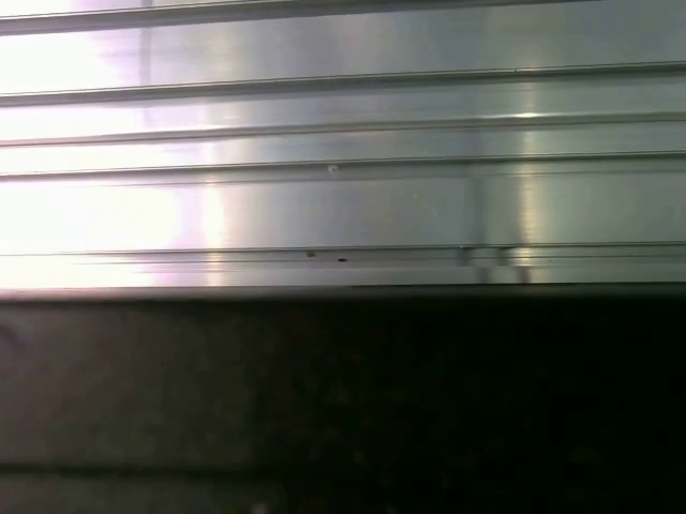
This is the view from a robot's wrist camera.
Operator: Let me know the depth of the point at (386, 487).
Robot: Roughly 17.7 cm.
Operator: How far is the point at (403, 458) from the point at (453, 449)?
Robot: Looks like 2.1 cm.
Operator: For this image, determine the depth of the point at (453, 449).
Robot: About 17.7 cm.
Operator: Tell me the distance from the viewpoint to the point at (482, 446).
Robot: Looks like 17.6 cm.
Operator: How far does the point at (403, 458) lie from the point of view of this shot?
Robot: The depth is 17.7 cm.
Operator: Distance, the point at (482, 446) to the point at (386, 487)?
Robot: They're about 4.4 cm apart.
